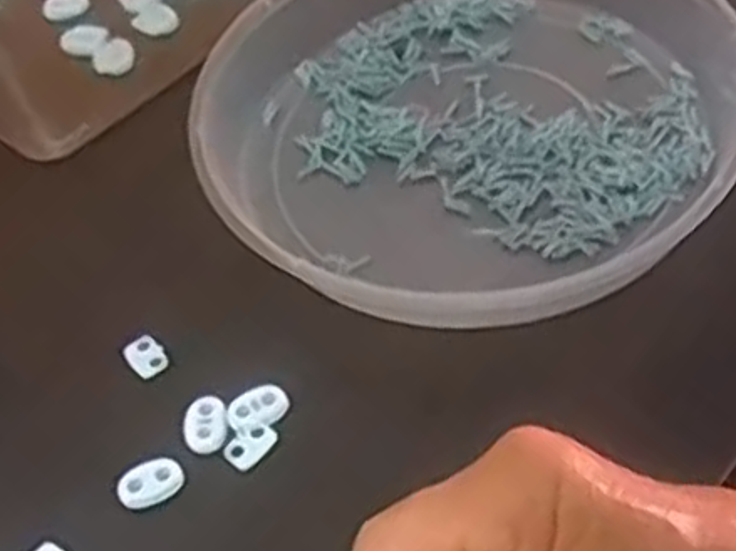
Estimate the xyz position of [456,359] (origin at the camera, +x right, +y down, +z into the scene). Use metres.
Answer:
(0.034, 0.032, 0.412)

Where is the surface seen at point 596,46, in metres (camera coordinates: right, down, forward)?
(0.110, -0.111, 0.526)

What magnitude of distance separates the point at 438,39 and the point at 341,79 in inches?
2.10

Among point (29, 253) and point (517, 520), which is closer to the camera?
point (517, 520)

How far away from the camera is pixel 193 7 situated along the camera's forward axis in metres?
0.59

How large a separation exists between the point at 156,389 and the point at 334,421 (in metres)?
0.07

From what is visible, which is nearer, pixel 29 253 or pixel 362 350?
pixel 362 350

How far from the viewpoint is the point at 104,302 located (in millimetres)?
459

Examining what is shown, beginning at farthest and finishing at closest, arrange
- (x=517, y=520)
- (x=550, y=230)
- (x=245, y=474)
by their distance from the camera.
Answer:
(x=550, y=230), (x=245, y=474), (x=517, y=520)

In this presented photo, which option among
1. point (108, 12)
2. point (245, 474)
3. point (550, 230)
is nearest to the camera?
point (245, 474)

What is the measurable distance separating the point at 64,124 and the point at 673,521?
0.37 metres

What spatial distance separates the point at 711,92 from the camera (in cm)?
47.8

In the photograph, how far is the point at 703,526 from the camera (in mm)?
251

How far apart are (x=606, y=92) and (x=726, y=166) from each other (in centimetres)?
9.9

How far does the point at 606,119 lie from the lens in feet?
1.60

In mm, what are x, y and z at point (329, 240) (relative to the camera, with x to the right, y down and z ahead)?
(-16, -15, 467)

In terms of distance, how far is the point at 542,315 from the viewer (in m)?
0.41

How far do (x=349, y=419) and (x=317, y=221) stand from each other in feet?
0.34

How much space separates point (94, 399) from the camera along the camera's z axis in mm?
431

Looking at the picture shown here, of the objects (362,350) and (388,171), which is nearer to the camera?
(362,350)

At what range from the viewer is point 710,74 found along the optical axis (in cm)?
48.1

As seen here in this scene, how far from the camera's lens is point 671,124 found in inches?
18.83

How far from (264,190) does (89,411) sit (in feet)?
0.40
